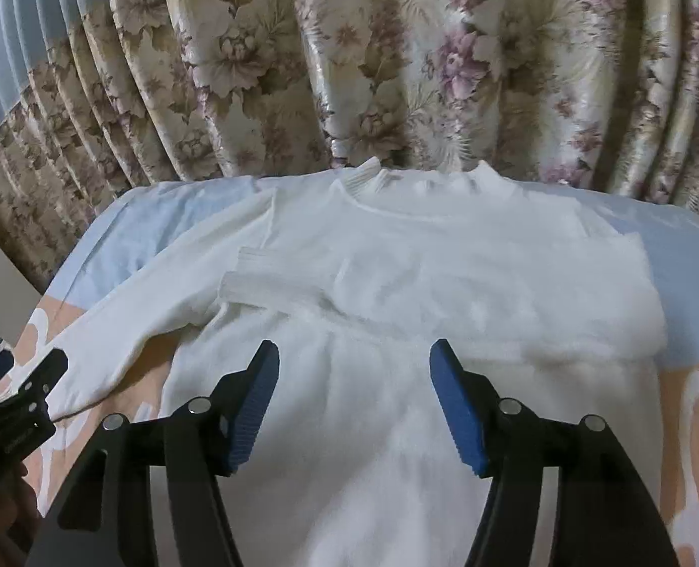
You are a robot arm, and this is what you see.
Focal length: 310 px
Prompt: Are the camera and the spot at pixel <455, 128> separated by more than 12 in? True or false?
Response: true

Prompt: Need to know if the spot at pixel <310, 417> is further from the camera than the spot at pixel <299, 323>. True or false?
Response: false

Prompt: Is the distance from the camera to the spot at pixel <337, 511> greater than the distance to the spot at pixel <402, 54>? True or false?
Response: false

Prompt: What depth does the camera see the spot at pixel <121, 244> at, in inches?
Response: I'd say 13.2 in.

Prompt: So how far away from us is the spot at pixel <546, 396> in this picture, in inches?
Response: It's about 6.5 in away.

